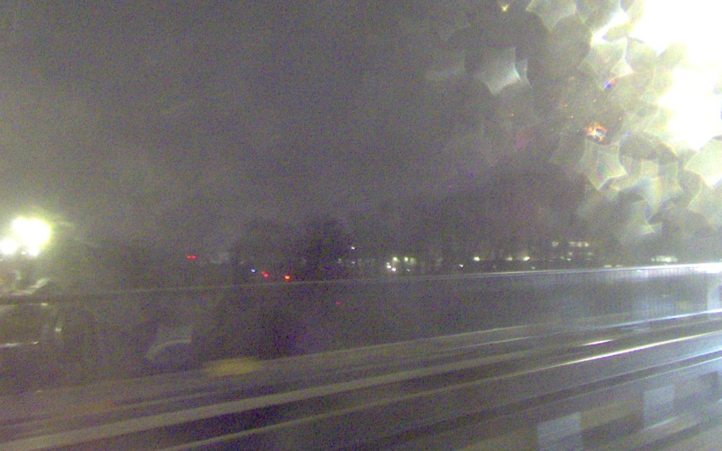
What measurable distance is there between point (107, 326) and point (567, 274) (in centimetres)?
609

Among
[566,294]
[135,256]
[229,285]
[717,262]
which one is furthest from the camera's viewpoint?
[135,256]

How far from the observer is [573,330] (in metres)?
8.71

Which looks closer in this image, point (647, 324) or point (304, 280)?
point (304, 280)

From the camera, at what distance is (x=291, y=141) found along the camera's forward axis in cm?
198

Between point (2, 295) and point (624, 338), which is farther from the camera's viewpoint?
point (624, 338)

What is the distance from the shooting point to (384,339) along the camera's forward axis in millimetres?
73567

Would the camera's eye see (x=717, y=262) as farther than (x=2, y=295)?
Yes

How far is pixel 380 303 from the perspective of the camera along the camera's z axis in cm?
660

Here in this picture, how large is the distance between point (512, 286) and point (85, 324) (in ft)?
16.9

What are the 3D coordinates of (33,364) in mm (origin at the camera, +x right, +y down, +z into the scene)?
(-29977, 12290, 57656)

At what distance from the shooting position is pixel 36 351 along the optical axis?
2580 inches

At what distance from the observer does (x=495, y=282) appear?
7.83m

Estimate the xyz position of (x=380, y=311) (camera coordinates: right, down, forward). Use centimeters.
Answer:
(21, 87, 661)

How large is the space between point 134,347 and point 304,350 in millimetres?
16500

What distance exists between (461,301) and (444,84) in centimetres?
553

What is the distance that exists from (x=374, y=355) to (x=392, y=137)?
2317 inches

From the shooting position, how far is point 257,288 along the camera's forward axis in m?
5.71

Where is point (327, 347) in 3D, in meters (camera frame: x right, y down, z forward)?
(-3.50, 12.41, 66.59)

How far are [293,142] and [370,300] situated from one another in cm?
448

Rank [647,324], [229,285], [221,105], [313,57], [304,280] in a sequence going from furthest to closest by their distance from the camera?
[647,324], [304,280], [229,285], [221,105], [313,57]

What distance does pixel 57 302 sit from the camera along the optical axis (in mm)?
4747

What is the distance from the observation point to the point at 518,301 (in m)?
8.12
